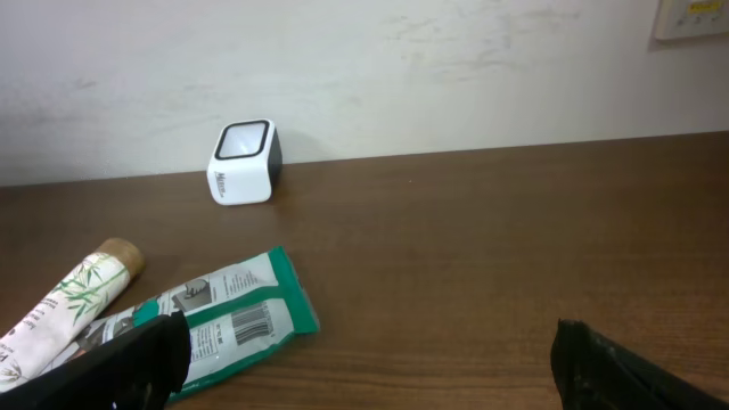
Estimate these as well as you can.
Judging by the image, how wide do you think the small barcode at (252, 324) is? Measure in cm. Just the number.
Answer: 3.0
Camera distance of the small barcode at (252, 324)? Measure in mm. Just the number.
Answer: 311
